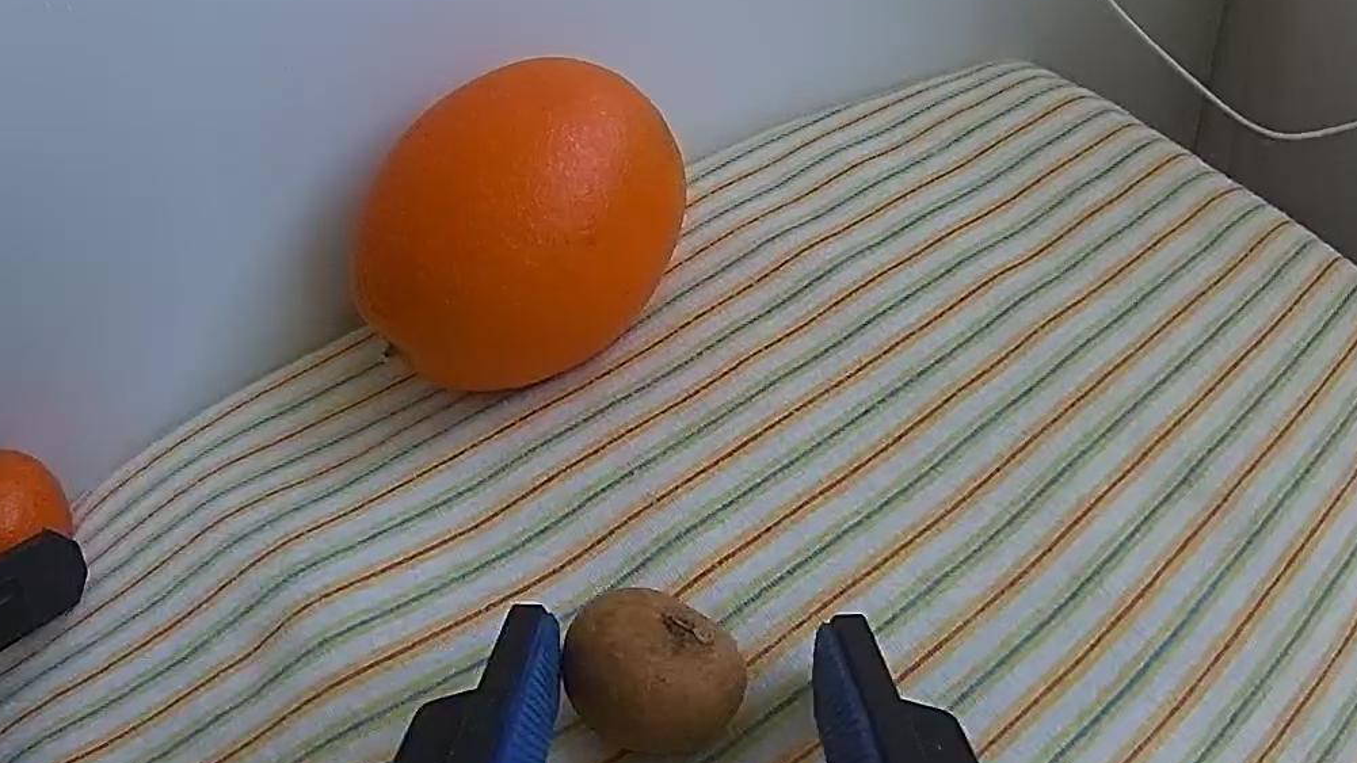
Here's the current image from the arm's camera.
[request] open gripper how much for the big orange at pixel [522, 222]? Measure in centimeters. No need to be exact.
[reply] Somewhere near 7 centimeters.
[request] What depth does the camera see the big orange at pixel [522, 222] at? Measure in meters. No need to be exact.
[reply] Maybe 0.15 meters.
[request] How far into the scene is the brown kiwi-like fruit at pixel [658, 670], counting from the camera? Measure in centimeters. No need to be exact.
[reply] Looks like 11 centimeters.
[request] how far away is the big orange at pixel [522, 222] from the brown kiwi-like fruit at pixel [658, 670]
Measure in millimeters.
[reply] Around 82 millimeters, point to point.
